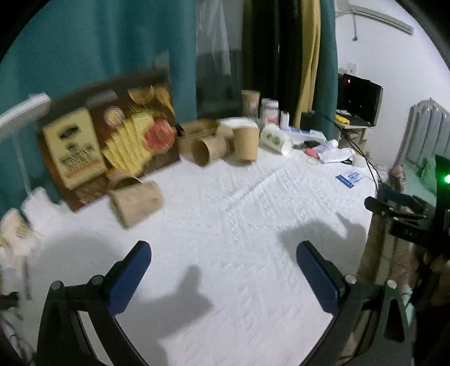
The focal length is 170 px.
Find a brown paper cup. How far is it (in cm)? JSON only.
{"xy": [246, 137], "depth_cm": 40.6}
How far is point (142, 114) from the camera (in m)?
0.328
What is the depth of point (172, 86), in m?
0.424
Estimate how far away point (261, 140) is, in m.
0.511
